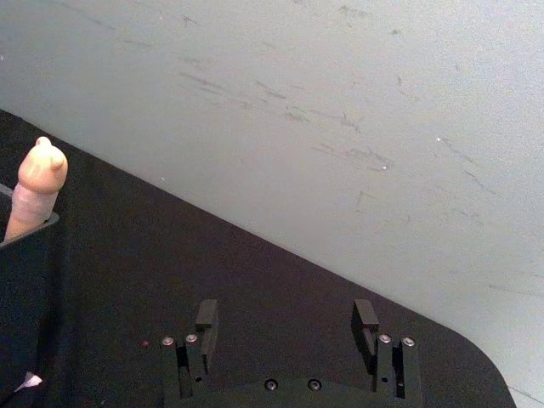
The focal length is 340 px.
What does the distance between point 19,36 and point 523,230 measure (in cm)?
68.0

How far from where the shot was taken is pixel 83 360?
0.769 ft

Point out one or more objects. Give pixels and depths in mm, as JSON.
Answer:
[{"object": "spoon handle", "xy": [38, 186], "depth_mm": 142}]

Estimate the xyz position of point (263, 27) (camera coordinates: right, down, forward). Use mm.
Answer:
(-8, -195, 366)

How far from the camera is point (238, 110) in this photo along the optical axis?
40.7 centimetres

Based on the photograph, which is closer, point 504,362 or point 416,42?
point 416,42

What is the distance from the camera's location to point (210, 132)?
427 millimetres

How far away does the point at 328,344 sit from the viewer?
0.329m

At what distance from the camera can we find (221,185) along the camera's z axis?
449mm

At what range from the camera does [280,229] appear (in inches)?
17.60

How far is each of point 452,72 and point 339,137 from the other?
0.419ft

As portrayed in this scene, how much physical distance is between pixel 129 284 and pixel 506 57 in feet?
1.353

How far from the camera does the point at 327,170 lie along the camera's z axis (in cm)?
40.2

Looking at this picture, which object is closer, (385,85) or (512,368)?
(385,85)

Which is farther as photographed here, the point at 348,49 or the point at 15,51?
the point at 15,51

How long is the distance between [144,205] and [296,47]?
259 millimetres

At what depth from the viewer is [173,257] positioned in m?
0.355

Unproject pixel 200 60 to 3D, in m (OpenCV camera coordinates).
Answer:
(-0.084, -0.172, 0.398)
